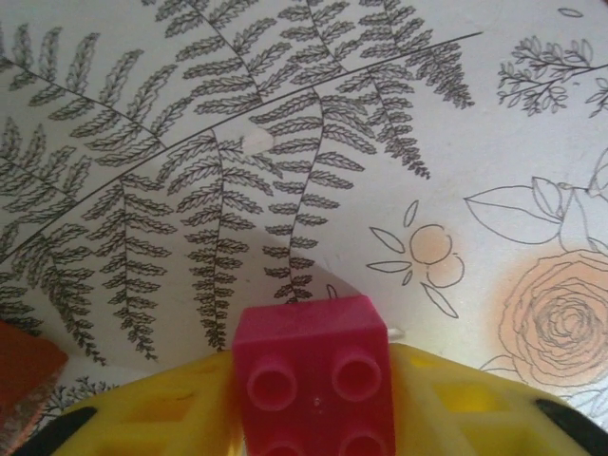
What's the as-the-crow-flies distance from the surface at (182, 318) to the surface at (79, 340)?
0.026 m

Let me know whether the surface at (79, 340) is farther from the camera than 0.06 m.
yes

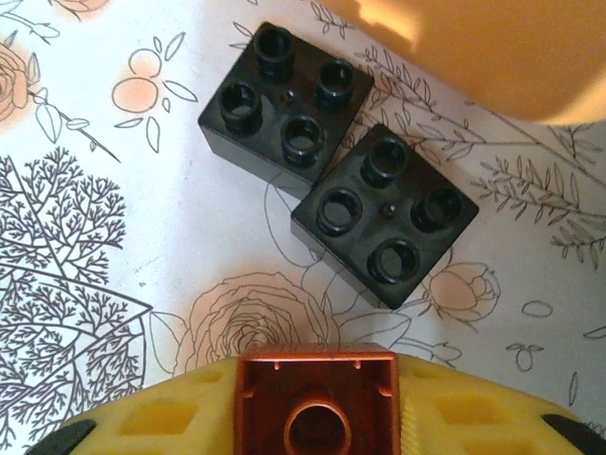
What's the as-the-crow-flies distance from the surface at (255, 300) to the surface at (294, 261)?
0.014 m

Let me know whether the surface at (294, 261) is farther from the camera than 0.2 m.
no

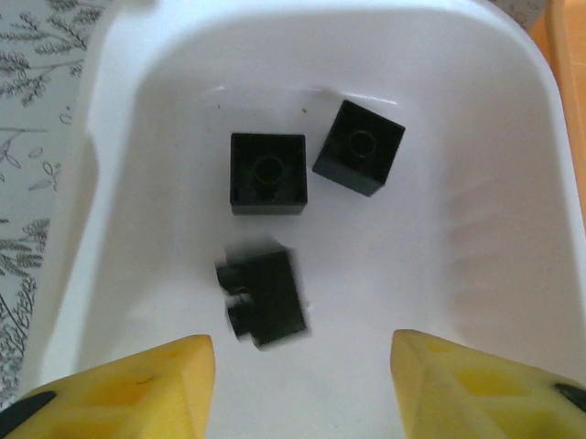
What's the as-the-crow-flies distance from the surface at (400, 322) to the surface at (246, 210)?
0.089 m

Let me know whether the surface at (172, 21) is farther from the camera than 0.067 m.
yes

